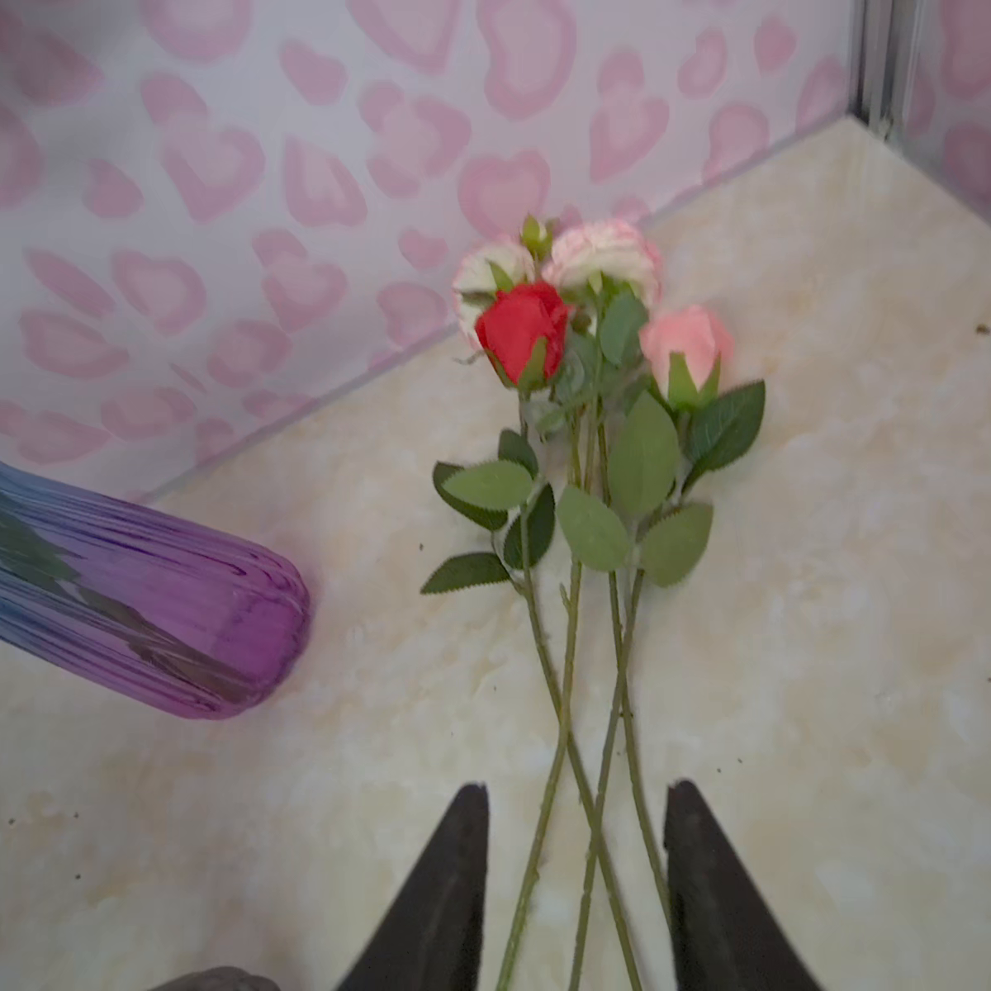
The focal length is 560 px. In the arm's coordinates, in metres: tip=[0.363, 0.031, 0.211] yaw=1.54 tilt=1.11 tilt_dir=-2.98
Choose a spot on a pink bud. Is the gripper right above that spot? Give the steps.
Pink bud: at (685, 343)
Going straight down, the gripper lands at: (722, 872)
Offset right in the picture ≈ 0.027 m, ignoring height (the point only appears left of the landing spot because of the viewpoint)
Offset up in the picture ≈ 0.236 m
Picture right, in the arm's axes = (cos(yaw), sin(yaw)) = (cos(1.54), sin(1.54)) = (0.031, 1.000)
Picture up, in the arm's axes = (-sin(yaw), cos(yaw)) = (-1.000, 0.031)
Move = offset right × picture right + offset up × picture up = 0.027 × (0.031, 1.000) + 0.236 × (-1.000, 0.031) = (-0.235, 0.034) m
Target = tip + move = (0.363, 0.031) + (-0.235, 0.034) = (0.128, 0.065) m
Length of the move = √((-0.235)² + 0.034²) = 0.237 m
Lined up (within 0.02 m)? 0.237 ≥ 0.02, so no
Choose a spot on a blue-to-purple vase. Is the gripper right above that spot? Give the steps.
Blue-to-purple vase: at (67, 591)
Going straight down, the gripper lands at: (722, 872)
Offset right in the picture ≈ -0.270 m
Offset up in the picture ≈ 0.108 m
Picture right, in the arm's axes = (cos(yaw), sin(yaw)) = (cos(1.54), sin(1.54)) = (0.031, 1.000)
Picture up, in the arm's axes = (-sin(yaw), cos(yaw)) = (-1.000, 0.031)
Move = offset right × picture right + offset up × picture up = -0.270 × (0.031, 1.000) + 0.108 × (-1.000, 0.031) = (-0.116, -0.267) m
Target = tip + move = (0.363, 0.031) + (-0.116, -0.267) = (0.247, -0.236) m
Length of the move = √((-0.116)² + (-0.267)²) = 0.291 m
Lined up (within 0.02 m)? 0.291 ≥ 0.02, so no
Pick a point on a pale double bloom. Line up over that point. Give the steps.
Pale double bloom: at (590, 253)
Going straight down, the gripper lands at: (722, 872)
Offset right in the picture ≈ -0.016 m
Offset up in the picture ≈ 0.292 m
Picture right, in the arm's axes = (cos(yaw), sin(yaw)) = (cos(1.54), sin(1.54)) = (0.031, 1.000)
Picture up, in the arm's axes = (-sin(yaw), cos(yaw)) = (-1.000, 0.031)
Move = offset right × picture right + offset up × picture up = -0.016 × (0.031, 1.000) + 0.292 × (-1.000, 0.031) = (-0.292, -0.007) m
Target = tip + move = (0.363, 0.031) + (-0.292, -0.007) = (0.071, 0.024) m
Length of the move = √((-0.292)² + (-0.007)²) = 0.292 m
Lined up to begin with (within 0.02 m)? 0.292 ≥ 0.02, so no
